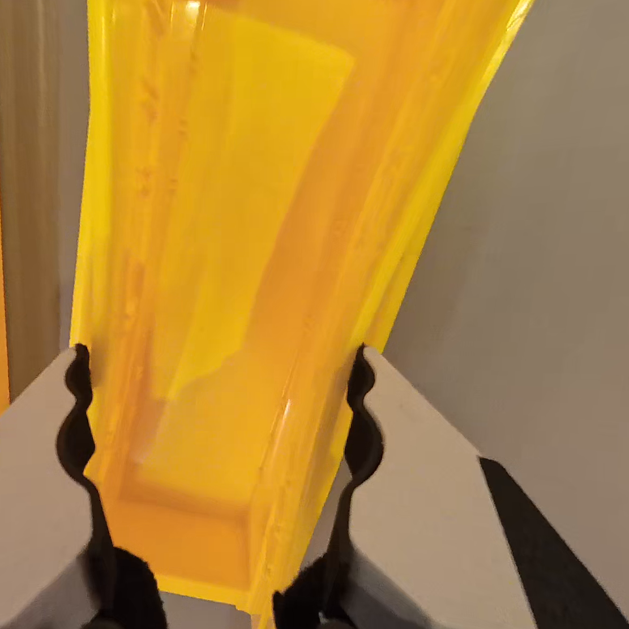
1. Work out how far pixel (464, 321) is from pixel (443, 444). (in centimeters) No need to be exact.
Estimated: 19 cm.
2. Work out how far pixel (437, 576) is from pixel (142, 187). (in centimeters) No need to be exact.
Estimated: 15 cm.
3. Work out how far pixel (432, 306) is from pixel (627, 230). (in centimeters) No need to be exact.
Estimated: 10 cm.
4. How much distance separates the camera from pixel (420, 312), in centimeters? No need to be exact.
Its depth is about 28 cm.
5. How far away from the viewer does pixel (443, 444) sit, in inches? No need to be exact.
Close to 4 in.
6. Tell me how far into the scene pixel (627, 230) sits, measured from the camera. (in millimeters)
Depth: 280 mm.
